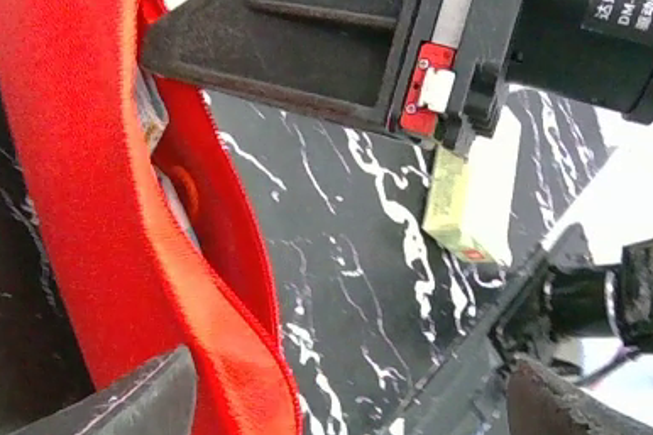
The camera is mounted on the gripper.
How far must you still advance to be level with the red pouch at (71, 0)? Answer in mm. 84 mm more.
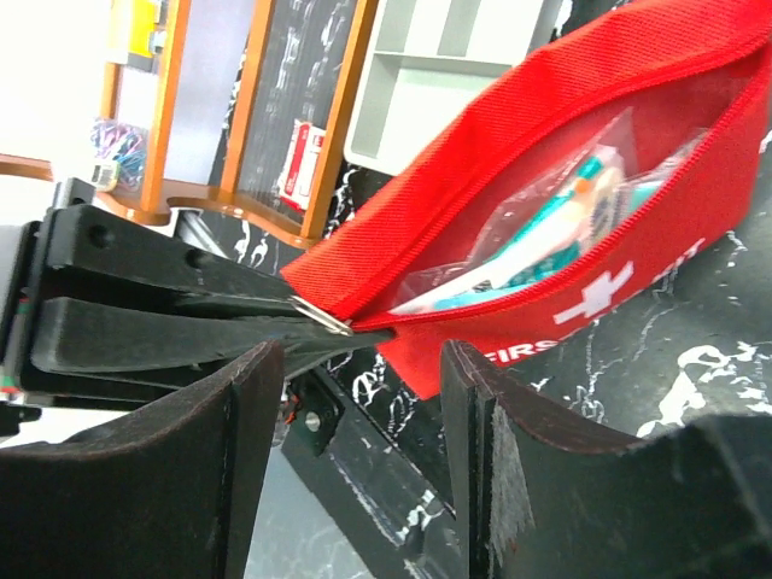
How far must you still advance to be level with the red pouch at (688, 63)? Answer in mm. 61 mm more.
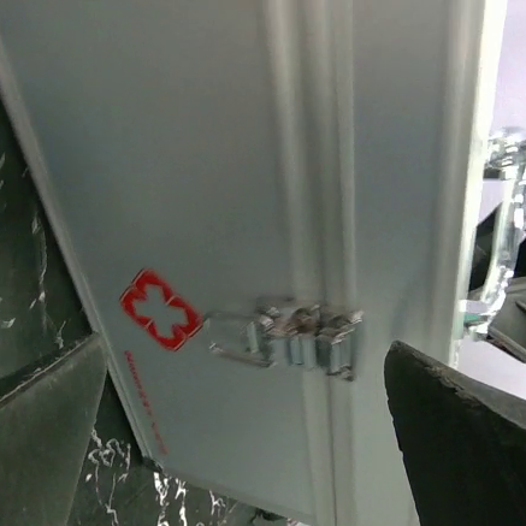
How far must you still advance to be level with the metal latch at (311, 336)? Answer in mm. 13 mm more.
